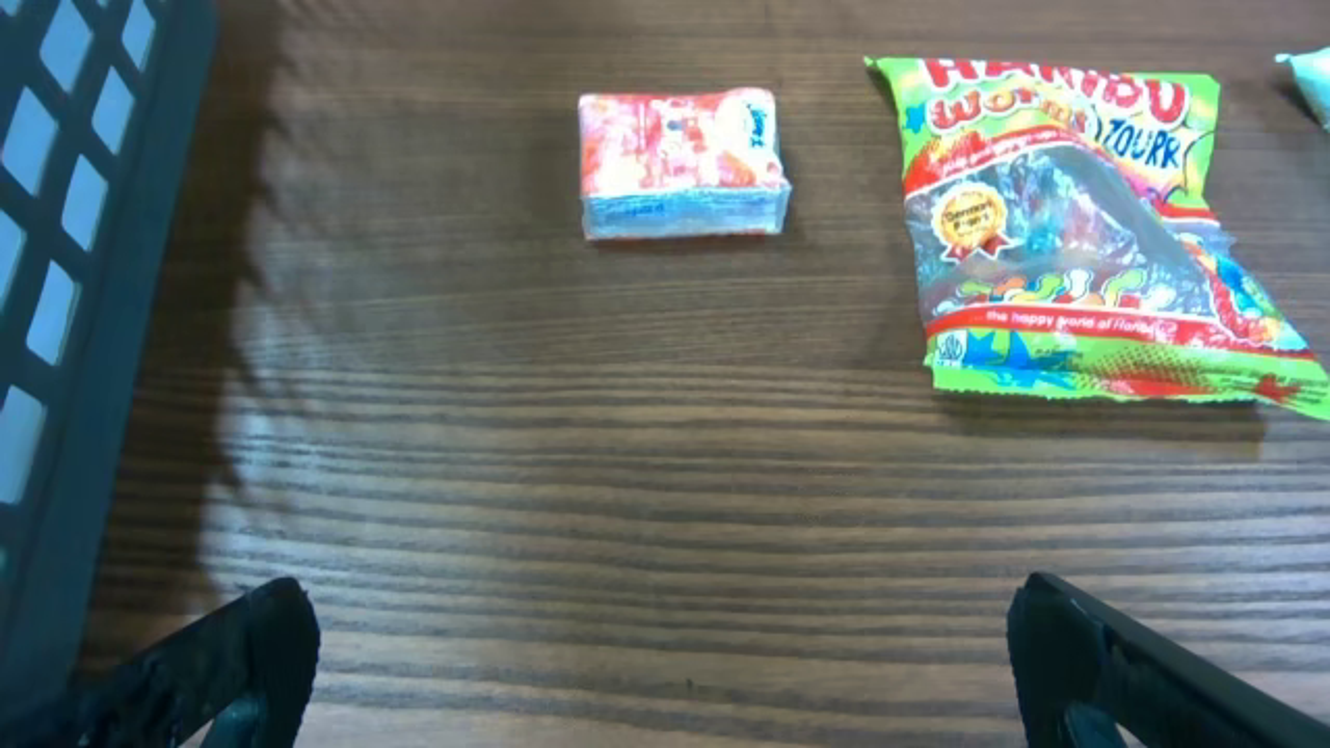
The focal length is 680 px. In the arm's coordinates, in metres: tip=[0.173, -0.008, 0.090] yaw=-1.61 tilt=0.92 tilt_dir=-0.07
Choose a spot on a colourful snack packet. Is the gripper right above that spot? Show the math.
Colourful snack packet: pixel (1092, 300)
Going straight down, the gripper lands at: (647, 662)
Gap right in the picture ≈ 0.138 m
Gap up in the picture ≈ 0.105 m
Picture right, in the arm's axes = (cos(yaw), sin(yaw)) = (cos(-1.61), sin(-1.61)) = (-0.039, -0.999)
Picture up, in the arm's axes = (-sin(yaw), cos(yaw)) = (0.999, -0.039)
Move = gap right × picture right + gap up × picture up = 0.138 × (-0.039, -0.999) + 0.105 × (0.999, -0.039) = (0.100, -0.142) m
Goal = tip + move = (0.173, -0.008) + (0.100, -0.142) = (0.273, -0.150) m
Length of the move = √(0.100² + (-0.142)²) = 0.174 m
Lined up (within 0.02 m)? 0.174 ≥ 0.02, so no
